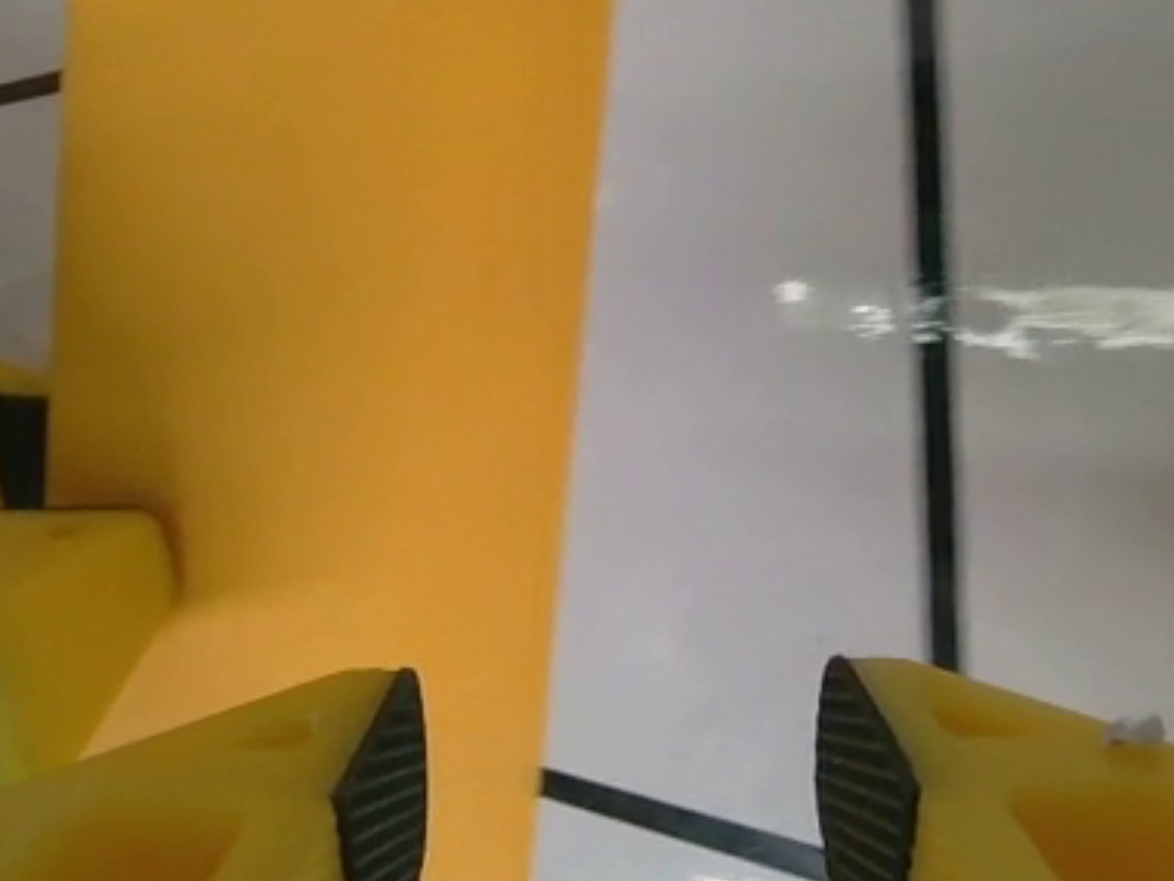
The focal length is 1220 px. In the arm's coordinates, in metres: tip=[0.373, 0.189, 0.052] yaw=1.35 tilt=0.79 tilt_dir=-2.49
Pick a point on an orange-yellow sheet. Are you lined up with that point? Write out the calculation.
Orange-yellow sheet: at (332, 115)
Spot straight below the gripper: (861, 610)
Error right in the picture ≈ -0.071 m
Error up in the picture ≈ 0.057 m
Picture right, in the arm's axes = (cos(yaw), sin(yaw)) = (cos(1.35), sin(1.35)) = (0.219, 0.976)
Picture up, in the arm's axes = (-sin(yaw), cos(yaw)) = (-0.976, 0.219)
Move = error right × picture right + error up × picture up = -0.071 × (0.219, 0.976) + 0.057 × (-0.976, 0.219) = (-0.071, -0.057) m
New position = tip + move = (0.373, 0.189) + (-0.071, -0.057) = (0.302, 0.132) m
Length of the move = √((-0.071)² + (-0.057)²) = 0.091 m
Lined up (within 0.02 m)? 0.091 ≥ 0.02, so no
